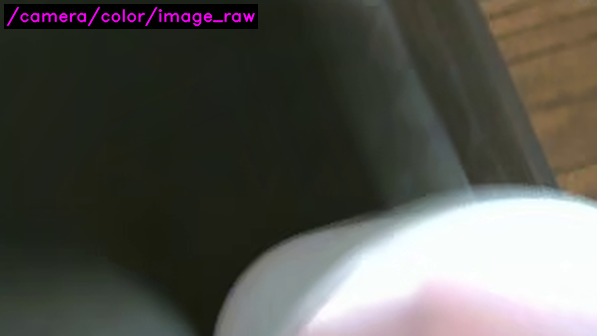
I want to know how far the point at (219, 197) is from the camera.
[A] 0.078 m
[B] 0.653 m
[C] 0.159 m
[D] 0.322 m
C
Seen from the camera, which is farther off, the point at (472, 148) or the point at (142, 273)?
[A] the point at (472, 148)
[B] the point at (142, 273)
A
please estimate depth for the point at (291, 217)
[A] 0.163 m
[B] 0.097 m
A
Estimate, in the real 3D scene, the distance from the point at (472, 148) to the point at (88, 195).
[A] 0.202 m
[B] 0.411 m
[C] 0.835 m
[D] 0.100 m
D
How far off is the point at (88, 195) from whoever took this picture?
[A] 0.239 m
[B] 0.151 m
B
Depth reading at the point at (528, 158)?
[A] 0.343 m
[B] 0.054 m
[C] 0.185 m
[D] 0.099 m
C
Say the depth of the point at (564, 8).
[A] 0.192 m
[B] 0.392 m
A
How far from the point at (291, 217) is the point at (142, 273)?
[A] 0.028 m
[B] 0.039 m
B
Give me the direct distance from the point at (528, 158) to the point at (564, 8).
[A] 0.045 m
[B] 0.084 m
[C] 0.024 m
A
